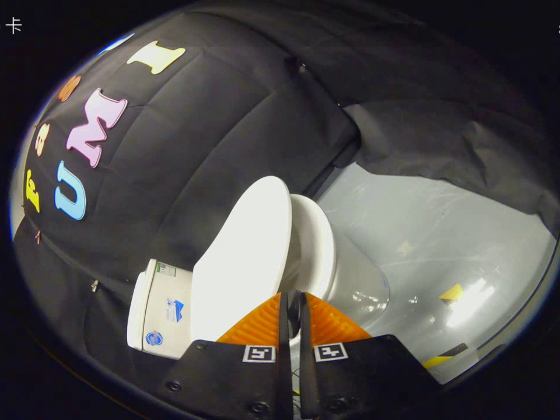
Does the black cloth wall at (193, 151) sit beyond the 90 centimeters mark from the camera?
nope
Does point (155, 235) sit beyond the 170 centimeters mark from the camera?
nope
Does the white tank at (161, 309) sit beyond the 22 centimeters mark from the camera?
yep
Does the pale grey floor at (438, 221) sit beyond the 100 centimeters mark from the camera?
nope
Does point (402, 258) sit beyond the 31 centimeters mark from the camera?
yep
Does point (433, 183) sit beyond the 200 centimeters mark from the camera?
nope
